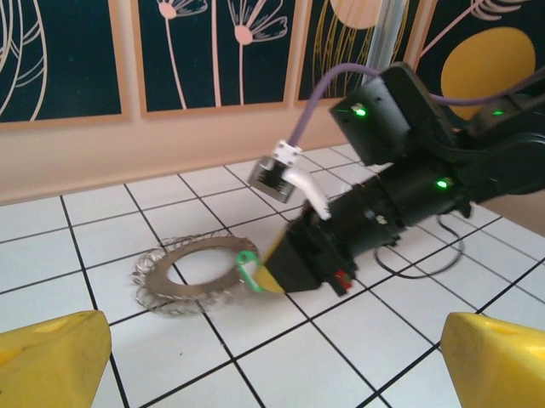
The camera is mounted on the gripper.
> At what distance from the camera does the surface at (322, 194) appear in millimeters?
Roughly 292 mm from the viewpoint.
> Measure how much further back the surface at (114, 186) is relative to the surface at (392, 371). I need it in millimeters.
The gap is 248 mm.
> Estimate the true distance between the surface at (322, 194) and the surface at (174, 325). I need it in millimeters.
My estimate is 213 mm.
> Quick one: depth of the surface at (134, 76) in millimeters?
569 mm, roughly.
> Quick check: how far is the surface at (114, 186) from the surface at (392, 371) in millimeters?
That's roughly 511 mm.
> How much farther off is the surface at (174, 325) than the surface at (509, 346) in millimeters?
Looks like 289 mm.
